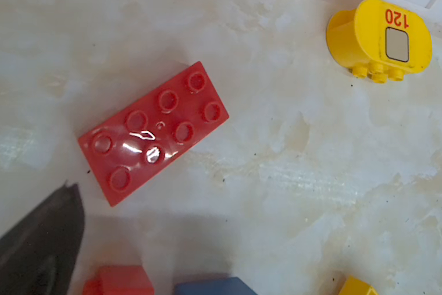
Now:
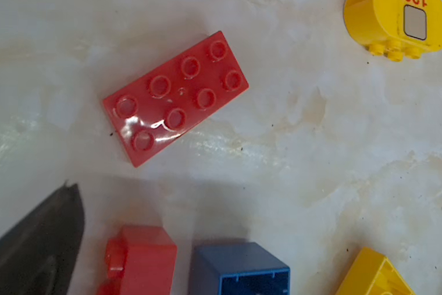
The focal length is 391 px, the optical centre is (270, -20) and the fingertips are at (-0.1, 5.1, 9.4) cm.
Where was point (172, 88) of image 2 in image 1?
[150, 123]
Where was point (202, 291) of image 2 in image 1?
out of view
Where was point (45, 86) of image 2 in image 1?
[20, 125]
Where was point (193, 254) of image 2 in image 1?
[173, 293]
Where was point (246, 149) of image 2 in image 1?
[228, 180]
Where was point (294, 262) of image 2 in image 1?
out of view
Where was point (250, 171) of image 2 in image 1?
[233, 202]
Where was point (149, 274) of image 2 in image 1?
out of view
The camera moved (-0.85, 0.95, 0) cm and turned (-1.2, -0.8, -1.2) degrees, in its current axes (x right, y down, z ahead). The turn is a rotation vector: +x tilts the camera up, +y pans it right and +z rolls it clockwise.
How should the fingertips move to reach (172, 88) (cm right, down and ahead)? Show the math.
Same point in image 1: (150, 123)
Lens distortion: small, but non-square pixels can throw off triangulation
Depth ≈ 18.7 cm
Right of the camera ≈ -4.7 cm
Down from the camera ≈ 4.8 cm
From the fingertips = (right, down, depth) − fingertips = (-4.7, 4.8, 18.7) − (-0.1, 5.1, 9.4) = (-4.6, -0.3, 9.3) cm
If I closed now, would that point be between the fingertips? no
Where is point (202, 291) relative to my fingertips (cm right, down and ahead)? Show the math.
Same point in image 1: out of view, so can't triangulate
Depth ≈ 16.6 cm
Right of the camera ≈ -2.9 cm
Down from the camera ≈ 12.4 cm
From the fingertips = (right, down, depth) − fingertips = (-2.9, 12.4, 16.6) − (-0.1, 5.1, 9.4) = (-2.8, 7.3, 7.2) cm
If I closed now, would that point be between the fingertips? no
